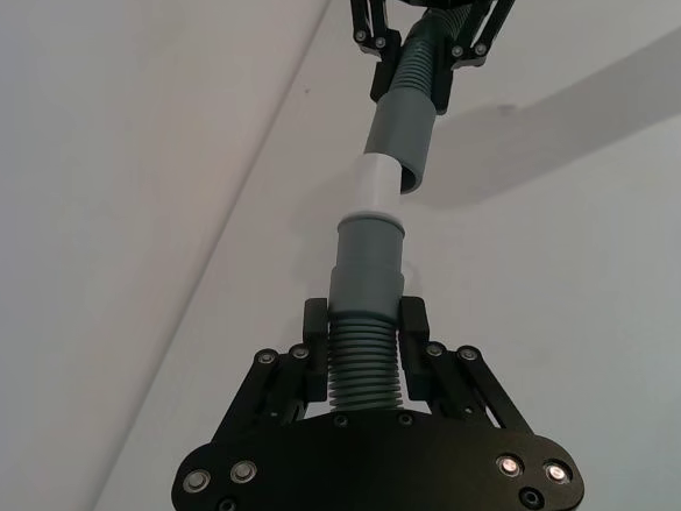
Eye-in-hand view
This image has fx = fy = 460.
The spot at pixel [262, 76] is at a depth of 0.53 meters.
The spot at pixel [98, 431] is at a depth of 0.32 meters.
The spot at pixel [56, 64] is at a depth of 0.31 meters.
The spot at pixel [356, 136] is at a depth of 0.48 meters.
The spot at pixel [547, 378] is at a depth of 0.25 meters.
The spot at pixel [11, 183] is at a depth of 0.28 meters.
